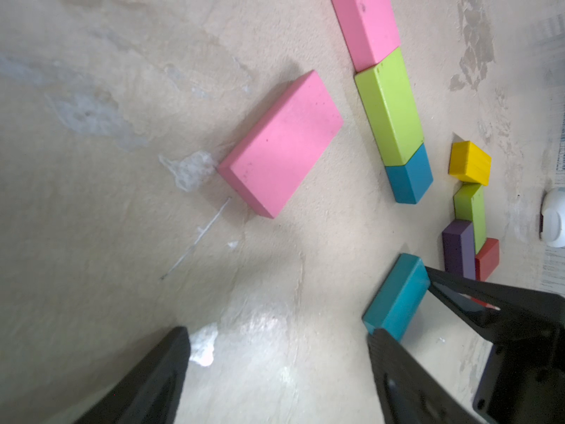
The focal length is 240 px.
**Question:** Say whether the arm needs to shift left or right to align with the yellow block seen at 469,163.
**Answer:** Right.

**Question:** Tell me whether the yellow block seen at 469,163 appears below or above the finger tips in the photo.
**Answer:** Above.

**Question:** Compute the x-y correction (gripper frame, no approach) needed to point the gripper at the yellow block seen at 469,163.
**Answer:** Right 6.4 in, up 1.0 in.

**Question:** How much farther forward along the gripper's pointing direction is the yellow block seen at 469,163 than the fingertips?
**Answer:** 5.4 in.

